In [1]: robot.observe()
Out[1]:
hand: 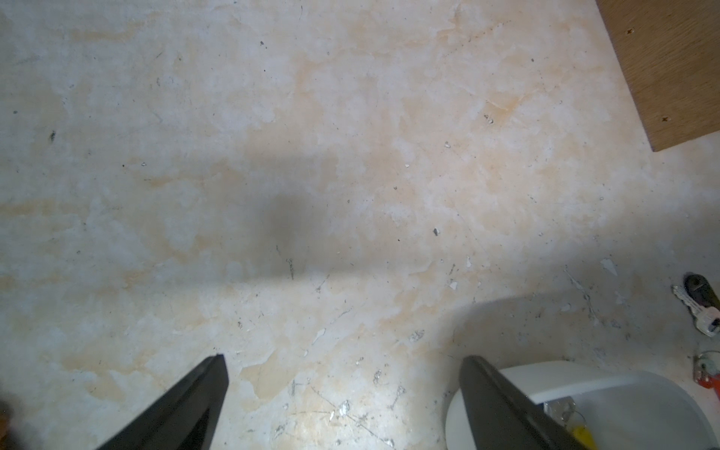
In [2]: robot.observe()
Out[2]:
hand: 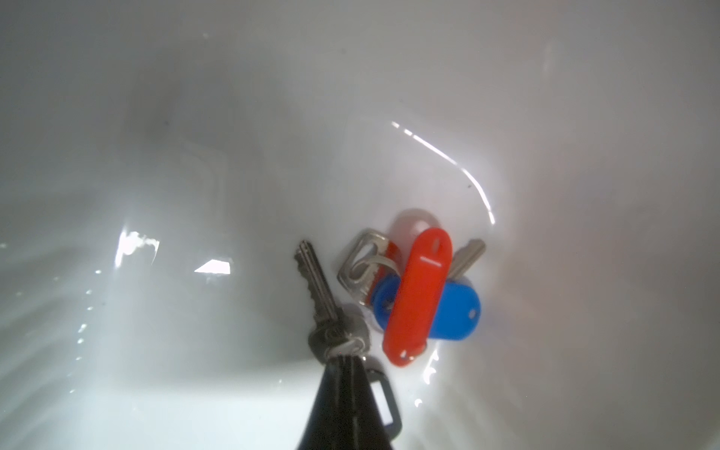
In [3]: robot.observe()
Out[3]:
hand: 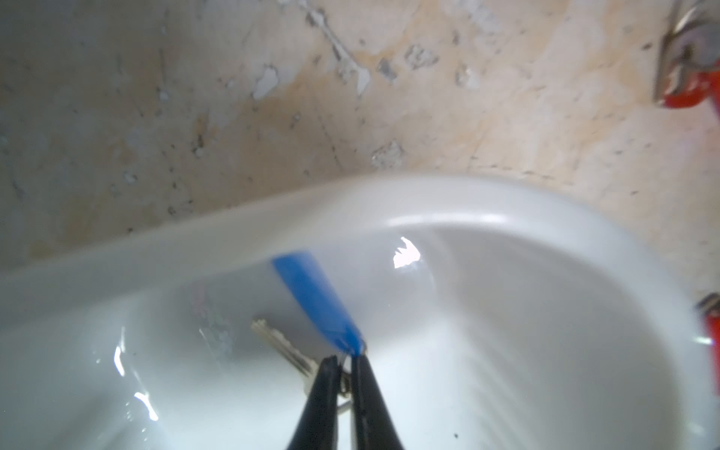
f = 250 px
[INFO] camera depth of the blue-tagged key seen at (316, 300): 9.6 cm
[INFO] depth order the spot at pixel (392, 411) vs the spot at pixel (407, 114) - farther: The spot at pixel (392, 411)
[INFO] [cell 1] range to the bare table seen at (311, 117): 22.9 cm
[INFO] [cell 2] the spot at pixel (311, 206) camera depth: 8.5 cm
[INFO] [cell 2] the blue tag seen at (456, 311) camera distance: 10.0 cm
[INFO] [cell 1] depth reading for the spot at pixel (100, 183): 19.9 cm
